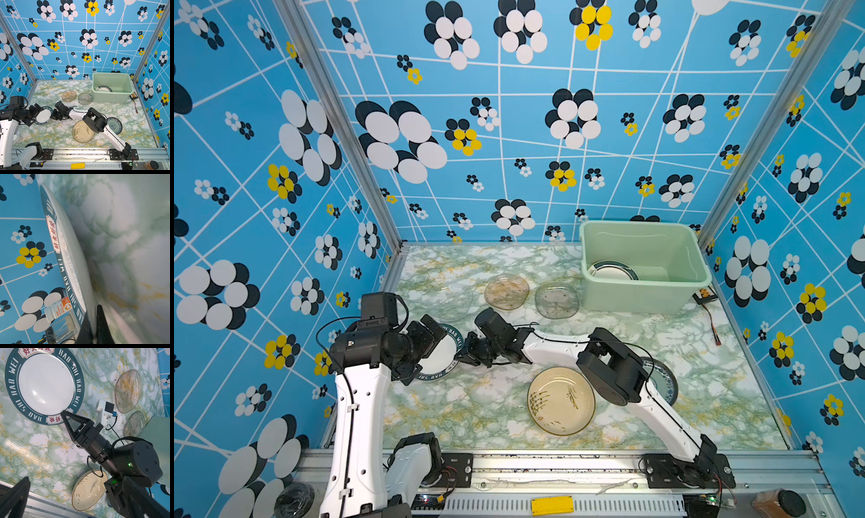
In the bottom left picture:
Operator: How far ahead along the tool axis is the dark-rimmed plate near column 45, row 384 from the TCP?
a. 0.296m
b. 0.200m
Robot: b. 0.200m
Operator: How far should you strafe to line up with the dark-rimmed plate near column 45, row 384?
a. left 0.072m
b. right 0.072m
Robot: a. left 0.072m
